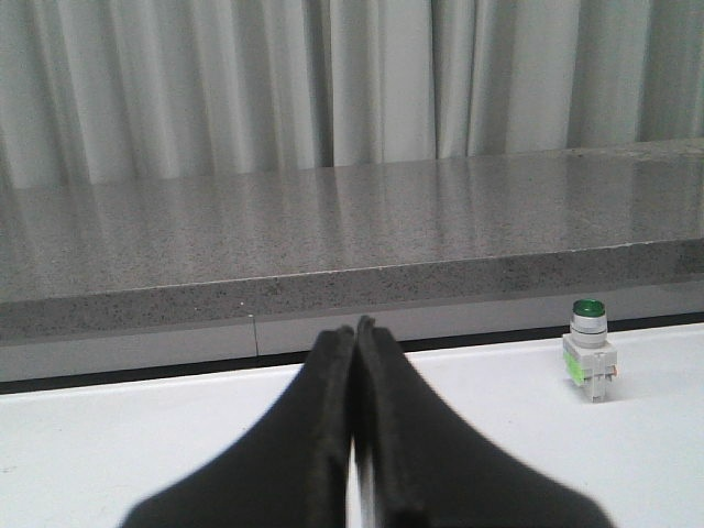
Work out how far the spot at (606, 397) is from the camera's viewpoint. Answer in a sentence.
The spot at (606, 397) appears at a camera distance of 0.457m.
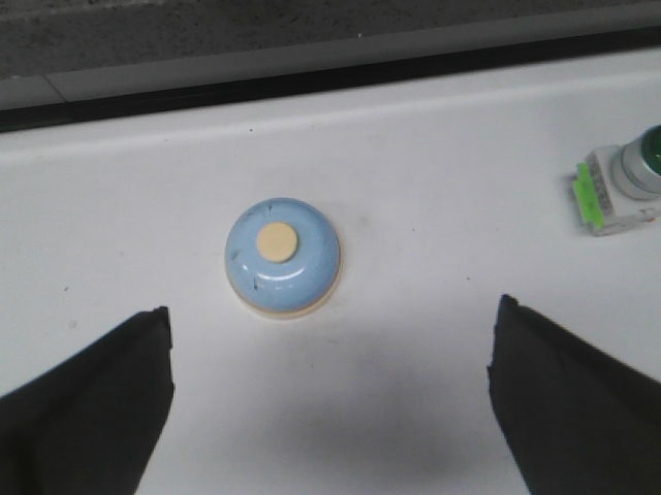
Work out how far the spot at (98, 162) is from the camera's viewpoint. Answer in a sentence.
The spot at (98, 162) appears at a camera distance of 0.296m.
